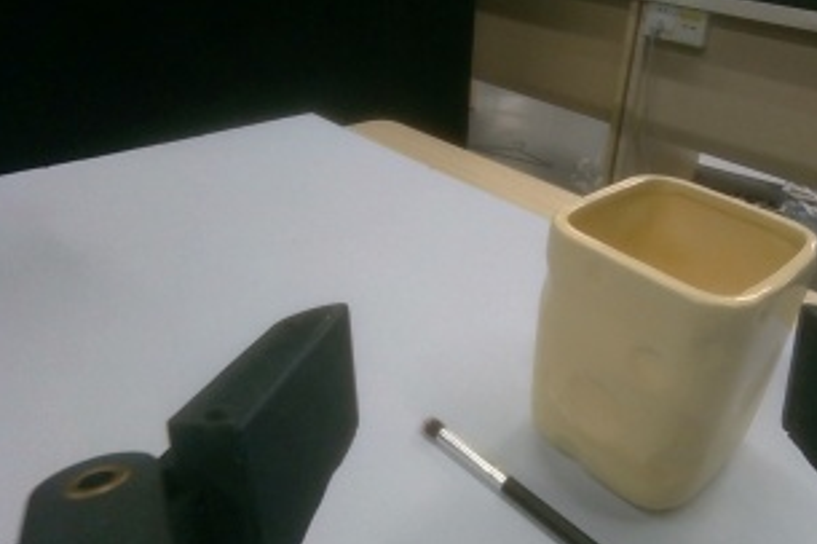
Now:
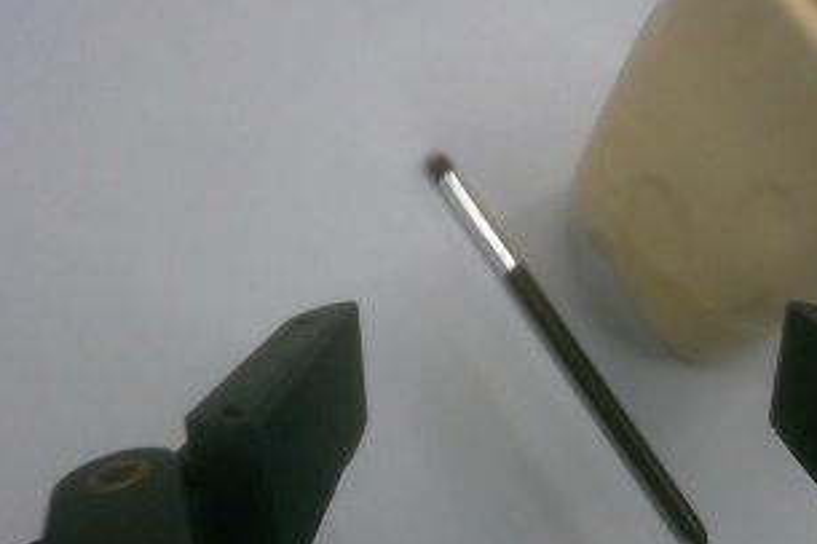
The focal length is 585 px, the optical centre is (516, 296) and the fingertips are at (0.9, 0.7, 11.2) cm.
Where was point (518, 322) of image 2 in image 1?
[519, 520]
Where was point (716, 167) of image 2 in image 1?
[608, 350]
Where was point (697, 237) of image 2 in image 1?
[619, 401]
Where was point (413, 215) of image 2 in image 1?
[420, 464]
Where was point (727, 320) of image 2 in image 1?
[667, 457]
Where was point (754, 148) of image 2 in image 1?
[622, 330]
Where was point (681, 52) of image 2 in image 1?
[564, 295]
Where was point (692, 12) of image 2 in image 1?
[561, 273]
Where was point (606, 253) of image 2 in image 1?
[570, 452]
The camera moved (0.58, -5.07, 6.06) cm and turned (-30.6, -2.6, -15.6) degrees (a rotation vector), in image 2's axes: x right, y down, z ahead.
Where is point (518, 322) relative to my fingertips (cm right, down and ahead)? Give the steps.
In image 1: (519, 520)
Lens distortion: small
With the camera's turn undone = (519, 520) rotated by (30.6, 2.6, 15.6) degrees = (530, 197)
Parallax in y = 197 − 322 = -125 px
Pixels from centre = 197 − 296 = -99 px
Depth = (focal length × move down − pixels from centre × move ahead) / parallax = (585 × (-5.07) − (-99) × 6.06) / (-125) = (-2965.95 − (-599.94)) / (-125) = -2366.01 / (-125) = 18.9 cm
Right of the camera = (x − centre x) × depth / focal length = (518 − 516) × 18.9 / 585 = 0.1 cm
Down from the camera = (y − centre y) × depth / focal length = (322 − 296) × 18.9 / 585 = 0.8 cm
Offset = (right, down, depth) − fingertips = (0.1, 0.8, 18.9) − (0.9, 0.7, 11.2) = (-0.8, 0.1, 7.7) cm
Between the fingers? no
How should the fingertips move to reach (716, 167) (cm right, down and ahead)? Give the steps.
In image 1: (608, 350)
Lens distortion: small
With the camera's turn undone = (608, 350) rotated by (30.6, 2.6, 15.6) degrees = (671, 53)
Parallax in y = 53 − 167 = -114 px
Pixels from centre = 53 − 296 = -243 px
Depth = (focal length × move down − pixels from centre × move ahead) / parallax = (585 × (-5.07) − (-243) × 6.06) / (-114) = (-2965.95 − (-1472.58)) / (-114) = -1493.37 / (-114) = 13.1 cm
Right of the camera = (x − centre x) × depth / focal length = (716 − 516) × 13.1 / 585 = 4.5 cm
Down from the camera = (y − centre y) × depth / focal length = (167 − 296) × 13.1 / 585 = -2.9 cm
Offset = (right, down, depth) − fingertips = (4.5, -2.9, 13.1) − (0.9, 0.7, 11.2) = (3.6, -3.6, 1.9) cm
Between the fingers? no
